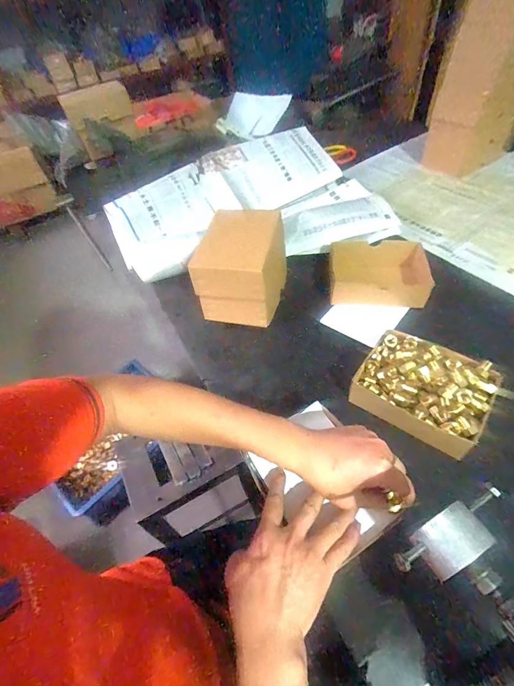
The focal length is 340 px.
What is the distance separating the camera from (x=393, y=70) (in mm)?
1130

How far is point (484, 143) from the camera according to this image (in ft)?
2.752

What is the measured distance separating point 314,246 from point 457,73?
526mm

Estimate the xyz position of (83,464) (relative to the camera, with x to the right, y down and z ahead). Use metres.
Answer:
(-0.511, 0.358, 1.008)

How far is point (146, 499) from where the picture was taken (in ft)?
2.155

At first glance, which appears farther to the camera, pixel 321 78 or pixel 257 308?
pixel 321 78

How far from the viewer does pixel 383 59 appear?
3.573 feet

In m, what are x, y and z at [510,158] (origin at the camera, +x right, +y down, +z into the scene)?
(0.698, -0.510, 0.945)

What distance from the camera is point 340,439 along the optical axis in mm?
335

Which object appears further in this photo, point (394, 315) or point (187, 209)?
point (187, 209)

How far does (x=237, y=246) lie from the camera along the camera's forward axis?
1.722ft

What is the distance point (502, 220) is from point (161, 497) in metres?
0.913

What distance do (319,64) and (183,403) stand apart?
1113 millimetres

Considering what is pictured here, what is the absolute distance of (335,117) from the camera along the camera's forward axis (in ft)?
3.874

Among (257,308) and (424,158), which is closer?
(257,308)

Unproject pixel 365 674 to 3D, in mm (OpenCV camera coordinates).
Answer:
(102, 311, 321)

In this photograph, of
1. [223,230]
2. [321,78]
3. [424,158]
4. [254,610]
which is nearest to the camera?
[254,610]

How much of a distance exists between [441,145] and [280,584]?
99.5 centimetres

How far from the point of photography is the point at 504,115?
0.799m

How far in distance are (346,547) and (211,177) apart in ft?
2.604

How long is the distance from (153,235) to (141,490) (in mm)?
551

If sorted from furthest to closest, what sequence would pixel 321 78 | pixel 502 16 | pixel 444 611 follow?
pixel 321 78, pixel 502 16, pixel 444 611

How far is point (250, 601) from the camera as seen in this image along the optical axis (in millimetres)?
294
